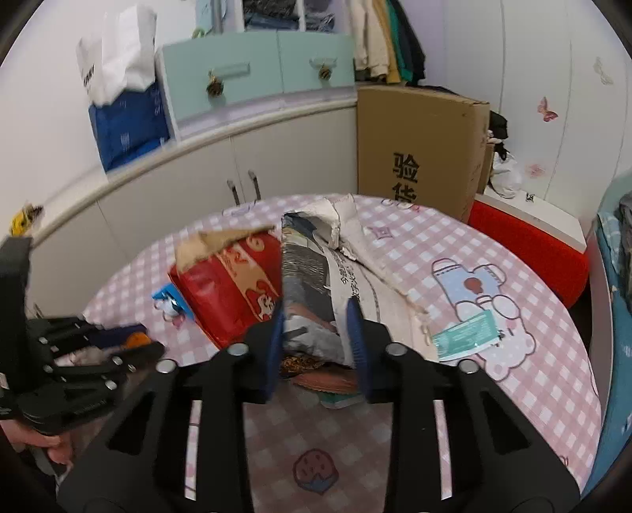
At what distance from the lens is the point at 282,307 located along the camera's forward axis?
108 mm

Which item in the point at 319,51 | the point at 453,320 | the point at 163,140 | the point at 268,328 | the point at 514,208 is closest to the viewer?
the point at 268,328

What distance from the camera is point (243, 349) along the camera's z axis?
3.06 inches

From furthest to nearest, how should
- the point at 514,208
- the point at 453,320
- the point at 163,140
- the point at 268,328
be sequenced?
the point at 514,208 > the point at 163,140 > the point at 453,320 > the point at 268,328

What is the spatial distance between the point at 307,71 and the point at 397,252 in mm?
786

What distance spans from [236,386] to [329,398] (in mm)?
96

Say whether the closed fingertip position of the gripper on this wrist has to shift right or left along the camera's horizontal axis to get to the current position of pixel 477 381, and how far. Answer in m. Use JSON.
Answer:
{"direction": "right", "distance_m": 0.051}

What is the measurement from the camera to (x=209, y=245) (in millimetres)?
139

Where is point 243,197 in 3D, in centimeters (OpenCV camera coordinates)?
(-21.3, -13.4, 67.6)

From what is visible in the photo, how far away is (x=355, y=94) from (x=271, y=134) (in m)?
0.52

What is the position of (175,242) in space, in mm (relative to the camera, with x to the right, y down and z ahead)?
(-192, -2, 290)

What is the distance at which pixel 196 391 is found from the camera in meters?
0.06

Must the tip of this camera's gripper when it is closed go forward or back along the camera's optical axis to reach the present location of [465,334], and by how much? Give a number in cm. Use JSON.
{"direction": "forward", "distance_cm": 2.5}

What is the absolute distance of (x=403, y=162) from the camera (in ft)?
2.60

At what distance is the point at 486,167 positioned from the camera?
0.89 m

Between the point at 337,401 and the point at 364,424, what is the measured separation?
24mm

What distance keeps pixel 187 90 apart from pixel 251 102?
0.21 meters

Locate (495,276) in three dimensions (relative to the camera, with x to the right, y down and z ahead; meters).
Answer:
(0.181, 0.033, 0.199)

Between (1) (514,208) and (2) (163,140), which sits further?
(1) (514,208)

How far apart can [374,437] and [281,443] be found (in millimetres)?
59

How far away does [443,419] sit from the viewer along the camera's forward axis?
11.2 cm

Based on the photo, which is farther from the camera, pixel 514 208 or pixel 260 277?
pixel 514 208

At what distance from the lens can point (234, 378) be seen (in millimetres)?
65

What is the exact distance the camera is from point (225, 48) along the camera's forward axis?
19.29 inches

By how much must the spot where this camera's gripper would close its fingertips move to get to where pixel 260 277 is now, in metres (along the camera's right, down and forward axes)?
(-0.038, -0.015, 0.024)

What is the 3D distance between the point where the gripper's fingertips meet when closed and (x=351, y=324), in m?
0.03

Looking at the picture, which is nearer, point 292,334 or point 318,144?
point 292,334
